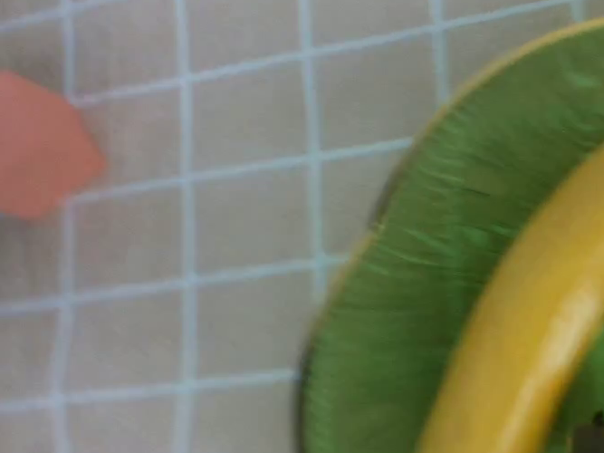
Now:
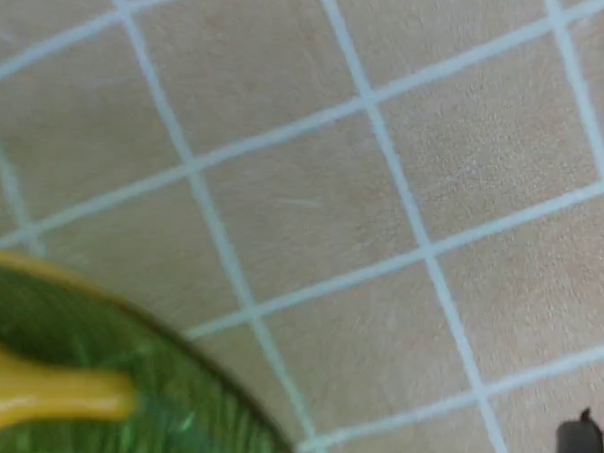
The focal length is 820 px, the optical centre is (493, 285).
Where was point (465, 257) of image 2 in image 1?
out of view
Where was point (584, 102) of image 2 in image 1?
out of view
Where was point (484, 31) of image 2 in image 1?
out of view
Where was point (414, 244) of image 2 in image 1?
out of view
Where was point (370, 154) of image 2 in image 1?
out of view
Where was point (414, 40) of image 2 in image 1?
out of view
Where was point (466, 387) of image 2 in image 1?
out of view
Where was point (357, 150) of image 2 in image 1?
out of view
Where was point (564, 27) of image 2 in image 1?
out of view
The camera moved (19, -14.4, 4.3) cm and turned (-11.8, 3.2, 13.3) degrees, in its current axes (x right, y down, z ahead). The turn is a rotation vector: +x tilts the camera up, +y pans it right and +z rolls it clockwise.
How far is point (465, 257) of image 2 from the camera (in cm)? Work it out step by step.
Match in image 1: out of view, so can't triangulate
Depth: about 20.2 cm
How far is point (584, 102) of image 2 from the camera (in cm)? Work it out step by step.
Match in image 1: out of view, so can't triangulate
Depth: about 19.1 cm
